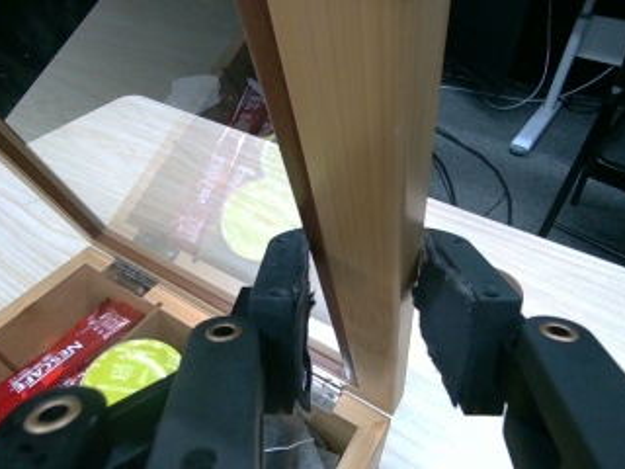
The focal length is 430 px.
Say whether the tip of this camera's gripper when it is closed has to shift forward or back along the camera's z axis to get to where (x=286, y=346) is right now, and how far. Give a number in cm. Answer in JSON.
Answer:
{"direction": "back", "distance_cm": 3.8}

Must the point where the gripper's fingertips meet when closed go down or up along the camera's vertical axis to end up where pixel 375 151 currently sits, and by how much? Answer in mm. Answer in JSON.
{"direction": "up", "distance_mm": 19}

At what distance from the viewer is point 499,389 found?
0.074 metres

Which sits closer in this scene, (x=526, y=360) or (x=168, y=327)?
(x=526, y=360)

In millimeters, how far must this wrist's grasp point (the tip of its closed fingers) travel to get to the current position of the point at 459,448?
216

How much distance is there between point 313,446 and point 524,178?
1473mm

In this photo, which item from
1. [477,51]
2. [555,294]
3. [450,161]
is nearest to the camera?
[555,294]

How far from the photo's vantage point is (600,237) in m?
1.247

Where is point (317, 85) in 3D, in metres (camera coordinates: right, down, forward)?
(0.001, -0.021, 0.060)

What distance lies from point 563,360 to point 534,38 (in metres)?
2.011

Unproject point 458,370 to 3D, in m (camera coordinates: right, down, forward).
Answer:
(0.027, 0.025, 0.077)

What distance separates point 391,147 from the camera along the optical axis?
6.2 cm

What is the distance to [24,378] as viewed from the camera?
24.7 cm

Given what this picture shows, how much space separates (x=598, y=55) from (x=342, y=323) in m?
1.884

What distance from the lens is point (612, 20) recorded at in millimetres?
1442

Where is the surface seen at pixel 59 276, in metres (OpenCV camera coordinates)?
(-0.162, 0.027, 0.277)

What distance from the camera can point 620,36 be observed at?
145.4 cm

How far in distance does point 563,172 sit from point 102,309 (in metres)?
1.588

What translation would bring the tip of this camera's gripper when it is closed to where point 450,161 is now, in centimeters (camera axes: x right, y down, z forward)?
(49.2, -27.5, 142.2)

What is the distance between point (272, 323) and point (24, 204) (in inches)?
18.66

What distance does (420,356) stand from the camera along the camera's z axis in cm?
31.1

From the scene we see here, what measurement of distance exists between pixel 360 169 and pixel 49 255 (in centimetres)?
40.9

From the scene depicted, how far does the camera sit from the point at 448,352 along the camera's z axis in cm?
8.2

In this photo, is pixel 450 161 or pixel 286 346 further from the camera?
pixel 450 161

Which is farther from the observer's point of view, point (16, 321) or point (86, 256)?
point (86, 256)

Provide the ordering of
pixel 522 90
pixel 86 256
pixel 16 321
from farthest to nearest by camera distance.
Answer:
pixel 522 90 → pixel 86 256 → pixel 16 321

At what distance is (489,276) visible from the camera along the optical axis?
0.256ft
